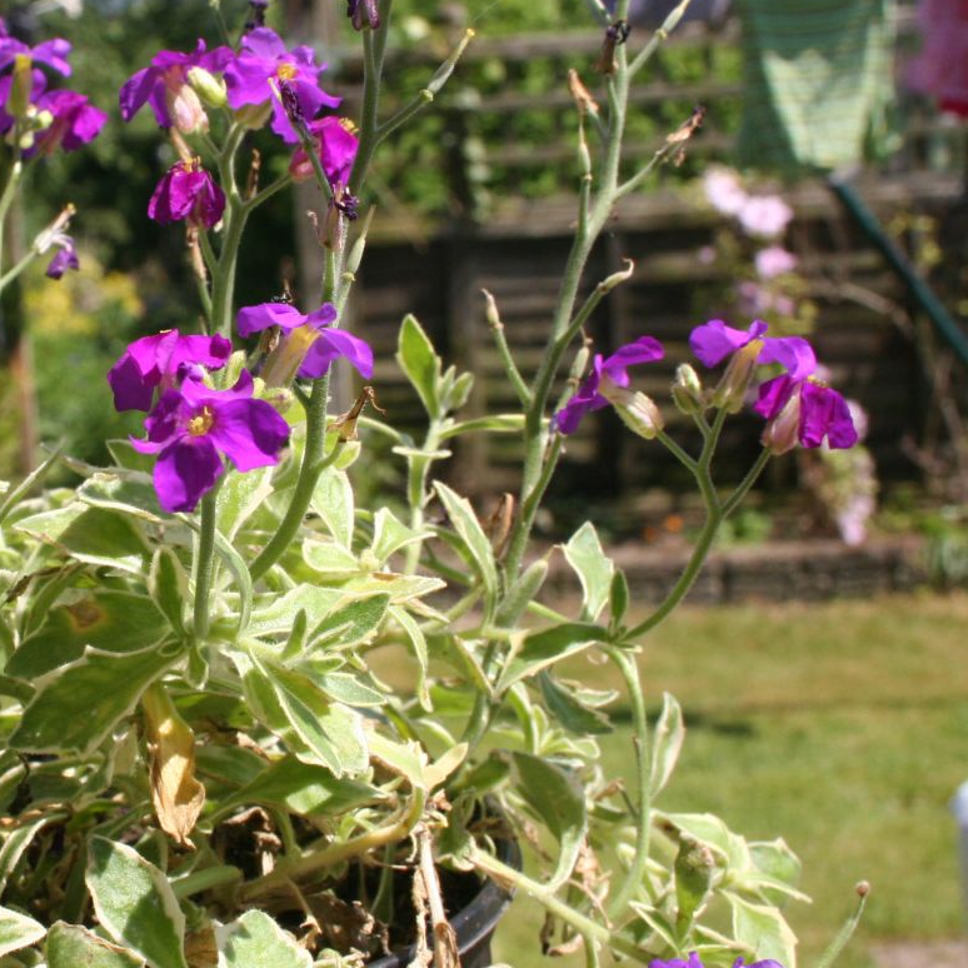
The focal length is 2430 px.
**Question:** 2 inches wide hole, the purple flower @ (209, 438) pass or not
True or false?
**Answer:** True.

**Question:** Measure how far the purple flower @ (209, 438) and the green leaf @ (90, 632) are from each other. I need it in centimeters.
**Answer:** Approximately 5.5 centimeters.

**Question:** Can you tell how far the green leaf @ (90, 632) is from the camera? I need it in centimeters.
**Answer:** Approximately 34.0 centimeters.

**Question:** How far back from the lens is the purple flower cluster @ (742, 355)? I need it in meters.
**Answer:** Approximately 0.351 meters.

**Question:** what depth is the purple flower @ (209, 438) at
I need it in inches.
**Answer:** Approximately 11.7 inches.

